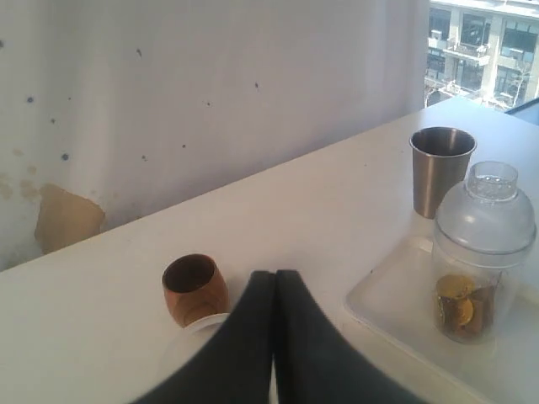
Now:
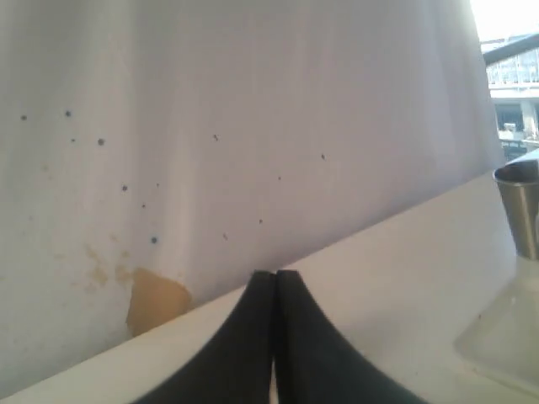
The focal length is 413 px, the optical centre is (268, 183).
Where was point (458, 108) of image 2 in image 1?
[395, 48]
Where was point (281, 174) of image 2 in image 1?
[210, 99]
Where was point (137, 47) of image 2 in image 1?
out of view
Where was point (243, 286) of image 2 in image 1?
[161, 208]
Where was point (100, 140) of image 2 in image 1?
[0, 42]
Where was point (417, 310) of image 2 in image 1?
[320, 256]
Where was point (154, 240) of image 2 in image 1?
[65, 157]
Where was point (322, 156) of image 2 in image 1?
[256, 85]
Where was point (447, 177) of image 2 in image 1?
[371, 115]
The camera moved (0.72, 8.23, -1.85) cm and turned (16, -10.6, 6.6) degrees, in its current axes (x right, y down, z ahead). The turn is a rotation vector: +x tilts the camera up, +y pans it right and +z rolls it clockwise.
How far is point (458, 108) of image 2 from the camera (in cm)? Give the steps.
Match in image 1: (395, 48)
Lens distortion: small
Corrected for the turn = (395, 48) rotated by (-16, 10.6, -6.6) degrees = (464, 145)
Parallax in y = 145 − 108 = 37 px
Pixels from centre = 145 − 183 = -38 px
Depth = (focal length × move down − pixels from centre × move ahead) / parallax = (413 × 8.23 − (-38) × (-1.85)) / 37 = (3398.99 − 70.3) / 37 = 3328.69 / 37 = 90.0 cm
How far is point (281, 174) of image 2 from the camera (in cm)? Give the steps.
Match in image 1: (210, 99)
Lens distortion: small
Corrected for the turn = (210, 99) rotated by (-16, 10.6, -6.6) degrees = (285, 218)
Parallax in y = 218 − 174 = 44 px
Pixels from centre = 218 − 183 = 35 px
Depth = (focal length × move down − pixels from centre × move ahead) / parallax = (413 × 8.23 − 35 × (-1.85)) / 44 = (3398.99 − (-64.75)) / 44 = 3463.74 / 44 = 78.7 cm
